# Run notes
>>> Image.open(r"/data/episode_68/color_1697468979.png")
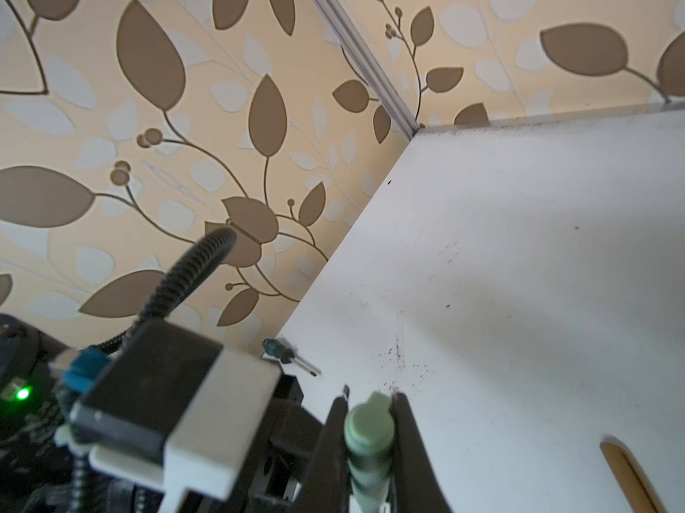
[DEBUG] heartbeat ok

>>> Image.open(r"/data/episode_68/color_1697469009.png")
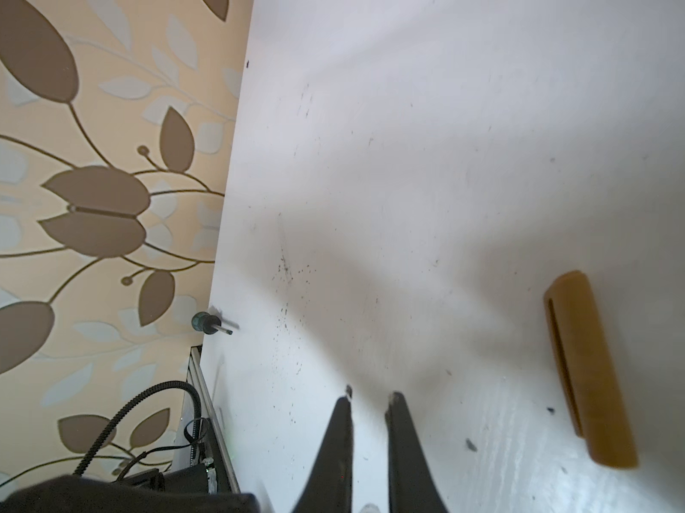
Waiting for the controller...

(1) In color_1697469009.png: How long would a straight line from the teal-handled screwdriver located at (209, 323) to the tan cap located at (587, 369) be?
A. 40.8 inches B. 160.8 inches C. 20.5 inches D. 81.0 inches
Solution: C
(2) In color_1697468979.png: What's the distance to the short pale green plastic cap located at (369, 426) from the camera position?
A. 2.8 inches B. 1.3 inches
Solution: A
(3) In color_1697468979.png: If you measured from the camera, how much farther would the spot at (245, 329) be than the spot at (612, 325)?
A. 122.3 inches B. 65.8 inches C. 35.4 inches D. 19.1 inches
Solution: D
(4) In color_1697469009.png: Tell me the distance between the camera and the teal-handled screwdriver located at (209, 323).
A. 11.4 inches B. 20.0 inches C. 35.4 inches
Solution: B
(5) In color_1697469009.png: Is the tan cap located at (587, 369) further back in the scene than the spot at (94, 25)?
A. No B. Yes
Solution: A
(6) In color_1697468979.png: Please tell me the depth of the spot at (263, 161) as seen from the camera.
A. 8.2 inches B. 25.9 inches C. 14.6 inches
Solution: B
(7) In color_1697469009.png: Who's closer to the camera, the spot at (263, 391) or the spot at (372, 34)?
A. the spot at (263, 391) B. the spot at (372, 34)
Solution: B
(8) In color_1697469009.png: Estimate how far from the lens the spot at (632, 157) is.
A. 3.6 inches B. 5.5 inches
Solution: A
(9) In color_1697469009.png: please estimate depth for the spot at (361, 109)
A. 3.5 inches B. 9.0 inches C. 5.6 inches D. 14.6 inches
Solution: B
